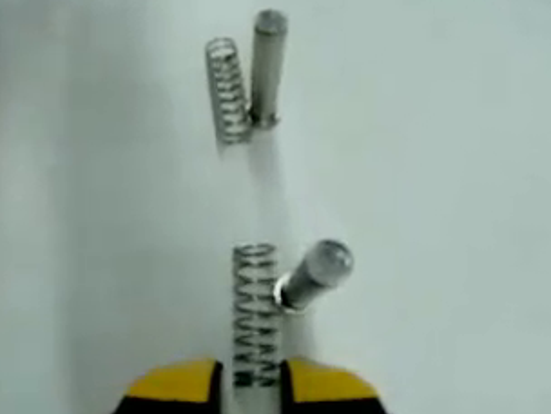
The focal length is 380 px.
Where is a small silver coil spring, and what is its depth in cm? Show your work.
Location: (256, 260)
Endpoints: (234, 315), (280, 315)
Size in the image = 280 - 234 = 46 px
Real size ≈ 1.6 cm
Distance from the camera = focal length * real size / size in the image = 380 * 1.6 / 46 = 13.2 cm
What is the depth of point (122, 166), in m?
0.157
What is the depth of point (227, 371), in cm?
12.5
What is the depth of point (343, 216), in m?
0.151
